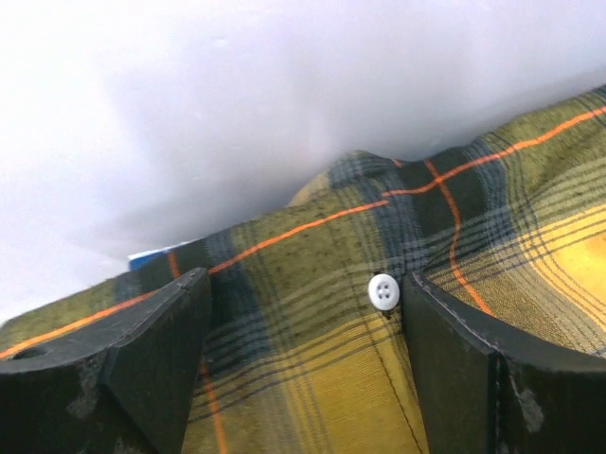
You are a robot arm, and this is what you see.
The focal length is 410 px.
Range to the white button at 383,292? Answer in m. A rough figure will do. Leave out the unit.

0.14

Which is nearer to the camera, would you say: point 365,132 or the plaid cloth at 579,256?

plaid cloth at 579,256

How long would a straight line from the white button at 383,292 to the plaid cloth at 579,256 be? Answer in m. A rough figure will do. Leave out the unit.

0.08

